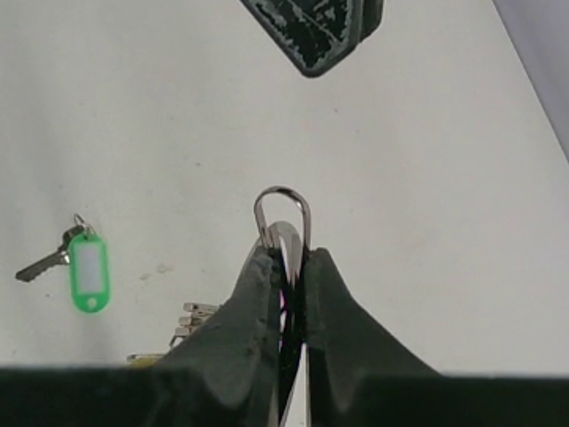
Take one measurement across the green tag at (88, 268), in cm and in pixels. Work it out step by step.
Real span ≈ 4.9 cm
Endpoints: (85, 232), (92, 312)
Apparent span = √((92 - 85)² + (312 - 232)²) = 80 px
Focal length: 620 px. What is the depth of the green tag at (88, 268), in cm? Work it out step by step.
Depth = focal length · real span / apparent span = 620 · 4.9 / 80 = 38.0 cm
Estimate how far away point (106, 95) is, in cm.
41.7
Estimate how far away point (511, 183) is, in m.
0.620
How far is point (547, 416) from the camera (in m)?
0.033
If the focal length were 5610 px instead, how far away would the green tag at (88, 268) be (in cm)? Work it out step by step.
Depth = focal length · real span / apparent span = 5610 · 4.9 / 80 = 343.6 cm
